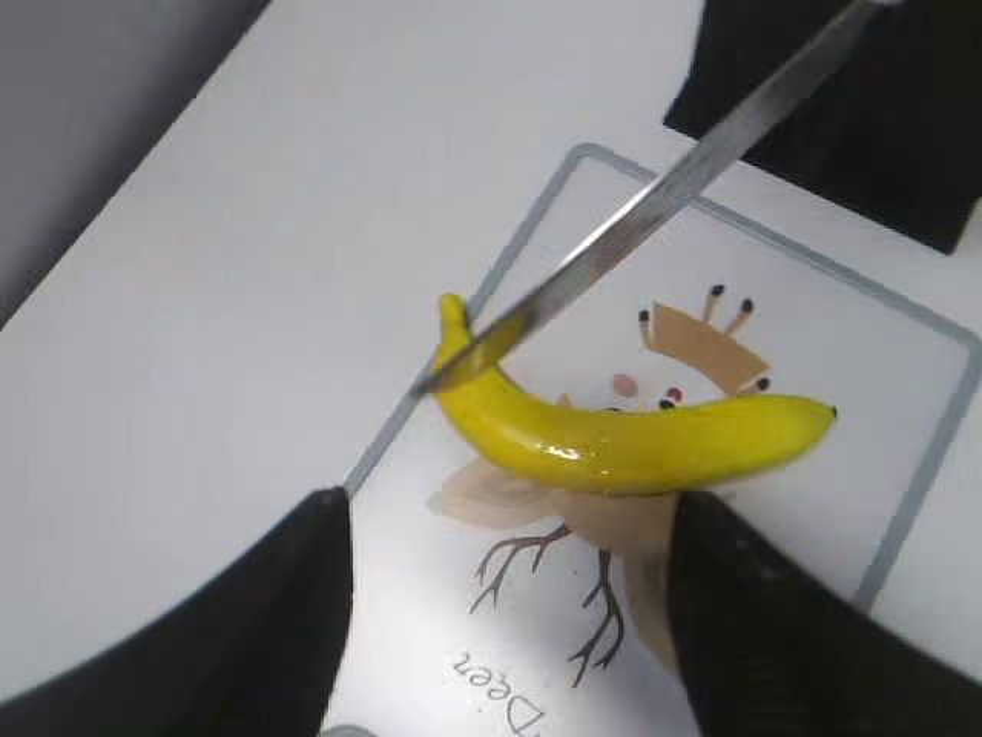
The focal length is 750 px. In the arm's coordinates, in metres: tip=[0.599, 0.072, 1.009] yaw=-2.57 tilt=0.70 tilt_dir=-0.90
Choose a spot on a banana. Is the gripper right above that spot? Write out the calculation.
Banana: pixel (616, 453)
Going straight down, the gripper lands at: (542, 589)
Error right in the picture ≈ 0.031 m
Error up in the picture ≈ 0.052 m
Picture right, in the arm's axes = (cos(yaw), sin(yaw)) = (cos(-2.57), sin(-2.57)) = (-0.841, -0.541)
Picture up, in the arm's axes = (-sin(yaw), cos(yaw)) = (0.541, -0.841)
Move = error right × picture right + error up × picture up = 0.031 × (-0.841, -0.541) + 0.052 × (0.541, -0.841) = (0.002, -0.061) m
New position = tip + move = (0.599, 0.072) + (0.002, -0.061) = (0.601, 0.011) m
Length of the move = √(0.002² + (-0.061)²) = 0.061 m
Lined up (within 0.02 m)? 0.061 ≥ 0.02, so no
